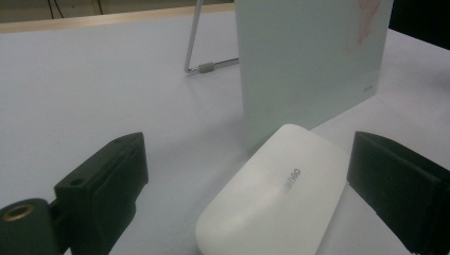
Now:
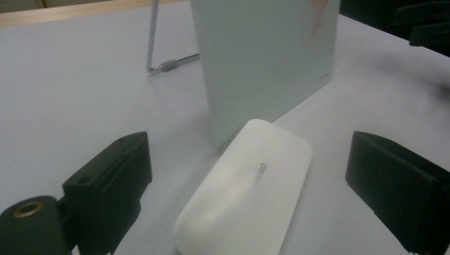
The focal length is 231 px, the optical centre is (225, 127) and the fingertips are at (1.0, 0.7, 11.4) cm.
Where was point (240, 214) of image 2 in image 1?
[267, 219]
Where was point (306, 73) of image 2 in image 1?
[348, 83]
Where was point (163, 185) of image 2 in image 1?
[190, 182]
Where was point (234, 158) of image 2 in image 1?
[264, 161]
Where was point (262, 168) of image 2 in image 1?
[295, 173]
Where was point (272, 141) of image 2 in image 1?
[307, 148]
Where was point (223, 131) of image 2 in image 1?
[255, 133]
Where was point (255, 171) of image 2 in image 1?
[288, 176]
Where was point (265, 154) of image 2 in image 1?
[299, 160]
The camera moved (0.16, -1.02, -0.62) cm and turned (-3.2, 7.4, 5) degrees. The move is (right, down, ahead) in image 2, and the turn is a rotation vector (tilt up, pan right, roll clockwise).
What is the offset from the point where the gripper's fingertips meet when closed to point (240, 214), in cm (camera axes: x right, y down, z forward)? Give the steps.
Match in image 1: (267, 219)
Lens distortion: small
With the camera's turn undone = (267, 219) rotated by (3.2, -7.4, -5) degrees = (243, 200)
Disparity in y = 200 - 214 = -14 px
Pixels from centre = 200 - 127 = 73 px
Depth = (focal length × move down - pixels from centre × move ahead) / disparity = (231 × (-1.02) - 73 × (-0.62)) / (-14) = (-235.62 - (-45.26)) / (-14) = -190.36 / (-14) = 13.6 cm
Right of the camera = (x - centre x) × depth / focal length = (240 - 225) × 13.6 / 231 = 0.9 cm
Down from the camera = (y - centre y) × depth / focal length = (214 - 127) × 13.6 / 231 = 5.1 cm
From the fingertips = (right, down, depth) - fingertips = (0.9, 5.1, 13.6) - (1.0, 0.7, 11.4) = (-0.1, 4.4, 2.2) cm
Between the fingers? no
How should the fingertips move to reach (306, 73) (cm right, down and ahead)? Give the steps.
Match in image 1: (348, 83)
Lens distortion: small
With the camera's turn undone = (348, 83) rotated by (3.2, -7.4, -5) degrees = (309, 63)
Disparity in y = 63 - 73 = -10 px
Pixels from centre = 63 - 127 = -64 px
Depth = (focal length × move down - pixels from centre × move ahead) / disparity = (231 × (-1.02) - (-64) × (-0.62)) / (-10) = (-235.62 - 39.68) / (-10) = -275.3 / (-10) = 27.5 cm
Right of the camera = (x - centre x) × depth / focal length = (306 - 225) × 27.5 / 231 = 9.6 cm
Down from the camera = (y - centre y) × depth / focal length = (73 - 127) × 27.5 / 231 = -6.4 cm
From the fingertips = (right, down, depth) - fingertips = (9.6, -6.4, 27.5) - (1.0, 0.7, 11.4) = (8.6, -7.1, 16.1) cm
Between the fingers? no
